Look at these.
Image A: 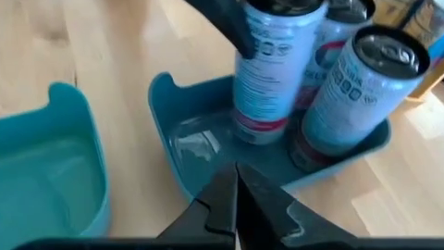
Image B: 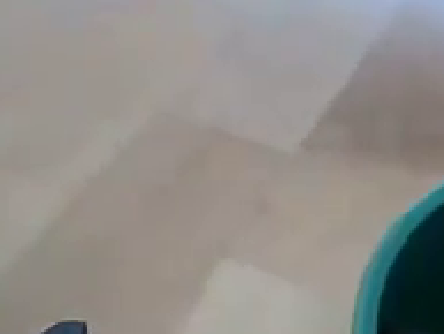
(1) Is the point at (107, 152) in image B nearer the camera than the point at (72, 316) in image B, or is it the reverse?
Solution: the point at (72, 316) in image B
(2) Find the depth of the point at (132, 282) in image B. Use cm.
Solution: about 19.6 centimeters
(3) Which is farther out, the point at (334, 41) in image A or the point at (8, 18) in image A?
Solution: the point at (8, 18) in image A
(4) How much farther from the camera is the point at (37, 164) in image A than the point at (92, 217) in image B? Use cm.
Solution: 8.5 centimeters
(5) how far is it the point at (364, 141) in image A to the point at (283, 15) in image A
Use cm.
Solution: about 17.0 centimeters
